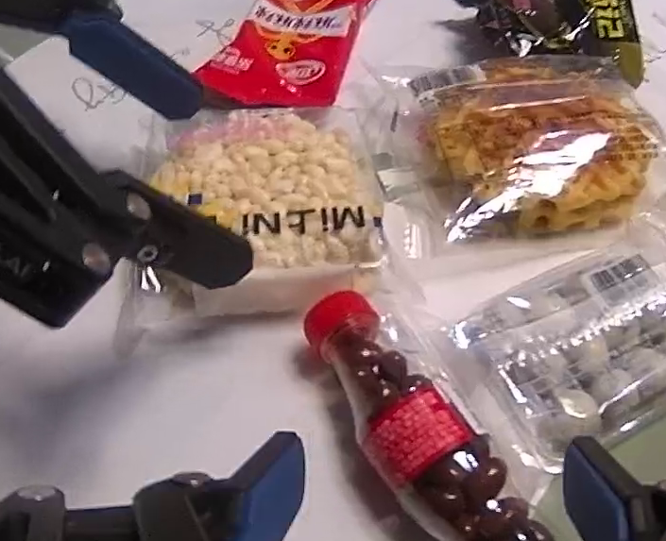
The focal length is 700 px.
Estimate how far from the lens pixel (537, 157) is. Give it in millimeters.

~248 millimeters

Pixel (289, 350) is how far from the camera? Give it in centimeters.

~22.3 centimeters

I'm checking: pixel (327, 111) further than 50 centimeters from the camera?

no

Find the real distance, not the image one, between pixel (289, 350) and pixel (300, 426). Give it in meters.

~0.026 meters

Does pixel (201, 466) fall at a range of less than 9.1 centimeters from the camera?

no

